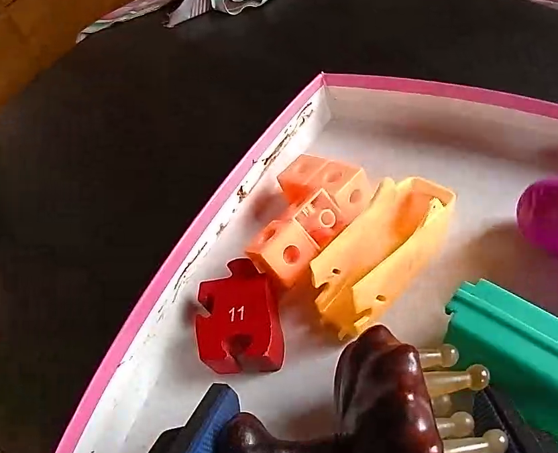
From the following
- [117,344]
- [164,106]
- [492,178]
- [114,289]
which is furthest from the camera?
[164,106]

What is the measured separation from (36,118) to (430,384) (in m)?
0.580

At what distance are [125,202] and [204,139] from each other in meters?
0.070

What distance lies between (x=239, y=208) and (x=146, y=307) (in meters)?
0.065

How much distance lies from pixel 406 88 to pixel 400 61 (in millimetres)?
99

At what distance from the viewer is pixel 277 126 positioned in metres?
0.208

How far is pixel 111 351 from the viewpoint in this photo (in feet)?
0.482

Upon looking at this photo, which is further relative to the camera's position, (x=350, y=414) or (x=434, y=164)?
(x=434, y=164)

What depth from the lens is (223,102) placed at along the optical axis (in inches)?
12.33

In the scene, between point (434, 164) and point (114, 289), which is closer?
point (434, 164)

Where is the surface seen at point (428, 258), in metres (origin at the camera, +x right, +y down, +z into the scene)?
(0.059, 0.012, 0.156)

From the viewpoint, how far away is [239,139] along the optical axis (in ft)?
0.893

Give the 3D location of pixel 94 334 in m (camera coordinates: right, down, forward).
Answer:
(-0.103, 0.055, 0.205)

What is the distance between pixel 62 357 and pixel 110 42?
22.03 inches

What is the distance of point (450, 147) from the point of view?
0.656 ft

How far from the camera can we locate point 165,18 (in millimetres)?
561

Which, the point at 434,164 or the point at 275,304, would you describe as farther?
the point at 434,164

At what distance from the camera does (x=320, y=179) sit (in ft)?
0.589

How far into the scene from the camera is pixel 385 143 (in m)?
0.216

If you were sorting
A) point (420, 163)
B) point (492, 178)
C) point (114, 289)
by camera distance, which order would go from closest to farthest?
point (492, 178) < point (420, 163) < point (114, 289)

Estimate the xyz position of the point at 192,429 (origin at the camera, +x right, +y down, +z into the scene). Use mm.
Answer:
(-23, 48, 90)

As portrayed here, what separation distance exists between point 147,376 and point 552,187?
0.185m

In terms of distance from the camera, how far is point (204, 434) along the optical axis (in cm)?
8.9
